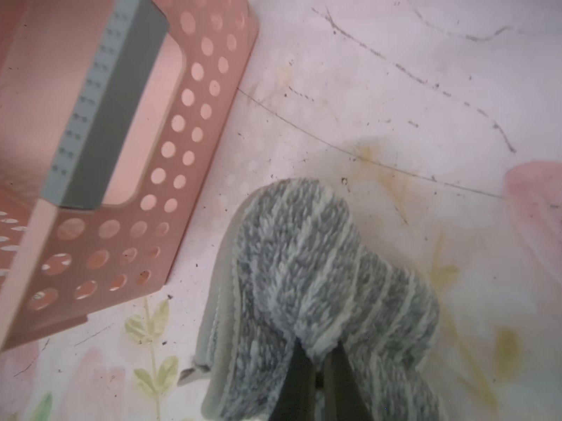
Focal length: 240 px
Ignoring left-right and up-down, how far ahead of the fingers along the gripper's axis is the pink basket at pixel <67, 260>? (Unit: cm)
1.7 centimetres
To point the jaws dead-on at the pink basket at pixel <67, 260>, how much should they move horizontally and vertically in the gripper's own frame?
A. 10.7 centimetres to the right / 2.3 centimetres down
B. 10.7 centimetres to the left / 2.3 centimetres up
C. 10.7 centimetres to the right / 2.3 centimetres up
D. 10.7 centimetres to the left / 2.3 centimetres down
B
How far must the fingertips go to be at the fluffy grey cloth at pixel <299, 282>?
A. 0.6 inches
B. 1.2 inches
B
